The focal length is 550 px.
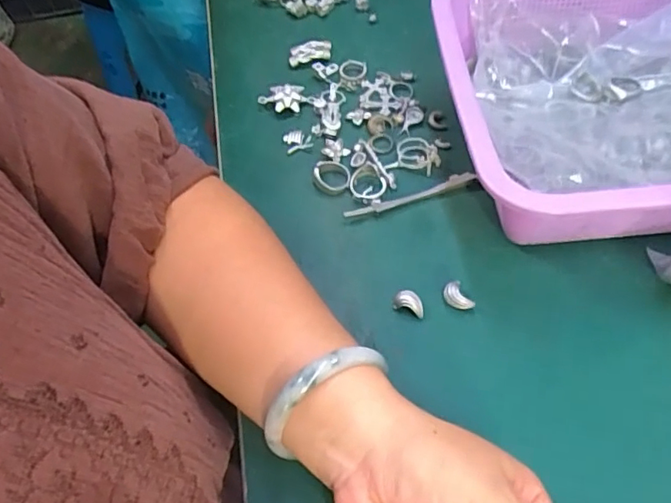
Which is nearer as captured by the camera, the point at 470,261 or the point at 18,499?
the point at 18,499

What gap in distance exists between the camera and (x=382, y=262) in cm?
36.5

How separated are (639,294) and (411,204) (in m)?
0.154

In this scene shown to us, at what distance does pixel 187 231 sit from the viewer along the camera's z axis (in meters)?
0.295

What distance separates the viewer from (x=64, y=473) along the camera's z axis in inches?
7.04

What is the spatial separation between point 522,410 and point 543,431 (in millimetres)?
15

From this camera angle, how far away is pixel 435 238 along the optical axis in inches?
14.53

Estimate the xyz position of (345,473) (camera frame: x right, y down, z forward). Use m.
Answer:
(0.004, 0.095, 0.236)

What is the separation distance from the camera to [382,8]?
0.502 metres

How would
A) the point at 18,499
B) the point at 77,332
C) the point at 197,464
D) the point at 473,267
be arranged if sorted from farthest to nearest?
1. the point at 473,267
2. the point at 197,464
3. the point at 77,332
4. the point at 18,499

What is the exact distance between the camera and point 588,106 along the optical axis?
380 mm

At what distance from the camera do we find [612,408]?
1.004 feet

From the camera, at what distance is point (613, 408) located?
306mm

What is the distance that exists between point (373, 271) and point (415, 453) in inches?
6.30

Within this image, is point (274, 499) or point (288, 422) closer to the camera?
point (288, 422)

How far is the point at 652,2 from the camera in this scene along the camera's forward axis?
1.328 feet

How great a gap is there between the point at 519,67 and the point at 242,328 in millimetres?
287

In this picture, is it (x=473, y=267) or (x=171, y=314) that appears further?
(x=473, y=267)

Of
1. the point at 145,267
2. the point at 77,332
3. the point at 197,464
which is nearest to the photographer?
the point at 77,332

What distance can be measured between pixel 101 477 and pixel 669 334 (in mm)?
314

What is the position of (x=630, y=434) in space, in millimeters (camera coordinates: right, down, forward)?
(160, 99, 298)

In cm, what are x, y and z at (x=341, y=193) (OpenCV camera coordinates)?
(0.4, -4.1, 39.2)

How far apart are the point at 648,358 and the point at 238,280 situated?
9.47 inches
